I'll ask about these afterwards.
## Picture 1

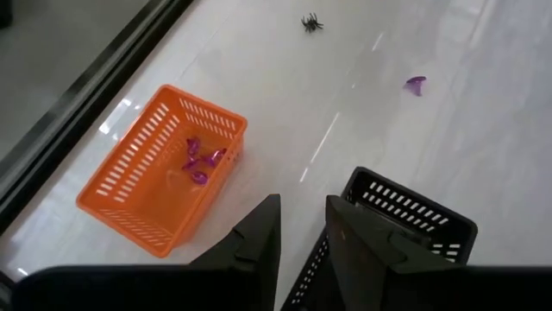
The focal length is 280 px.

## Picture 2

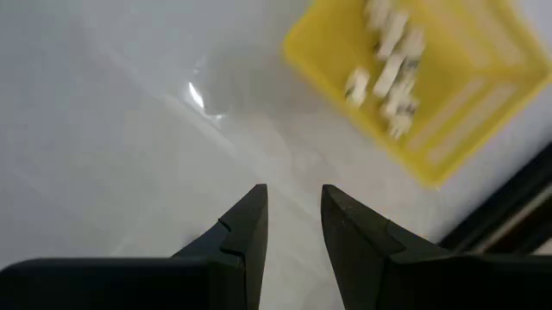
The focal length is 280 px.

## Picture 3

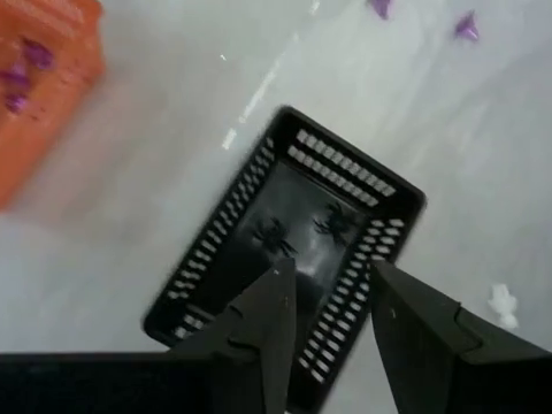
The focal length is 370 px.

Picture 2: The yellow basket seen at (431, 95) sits 9.3 inches from the camera.
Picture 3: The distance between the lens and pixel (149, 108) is 10.8 inches.
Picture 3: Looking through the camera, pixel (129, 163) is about 10.5 inches away.
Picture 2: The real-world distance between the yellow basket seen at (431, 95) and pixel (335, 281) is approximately 8.2 inches.
